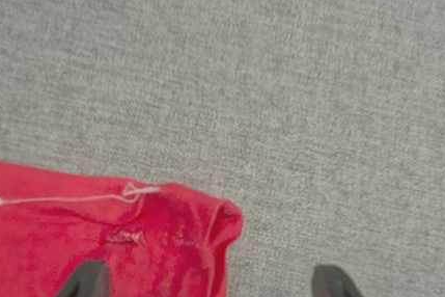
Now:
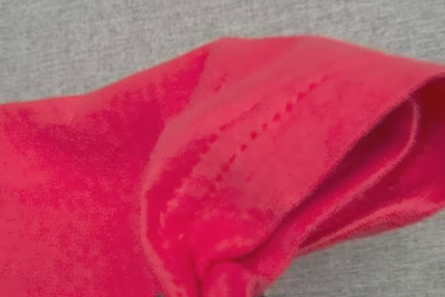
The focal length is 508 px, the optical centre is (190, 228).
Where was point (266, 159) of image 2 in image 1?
moved
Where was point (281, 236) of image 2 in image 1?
moved
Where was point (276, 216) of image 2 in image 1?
moved
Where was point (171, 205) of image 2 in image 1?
moved
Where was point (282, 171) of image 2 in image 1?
moved
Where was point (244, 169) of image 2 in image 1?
moved
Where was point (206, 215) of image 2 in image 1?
moved
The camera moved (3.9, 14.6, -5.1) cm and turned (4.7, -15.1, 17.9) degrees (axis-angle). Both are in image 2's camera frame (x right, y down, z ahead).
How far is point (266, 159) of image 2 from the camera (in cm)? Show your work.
Same point in image 1: it moved, so can't triangulate
Depth ≈ 8.3 cm
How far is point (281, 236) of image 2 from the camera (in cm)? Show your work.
Same point in image 1: it moved, so can't triangulate
Depth ≈ 8.9 cm
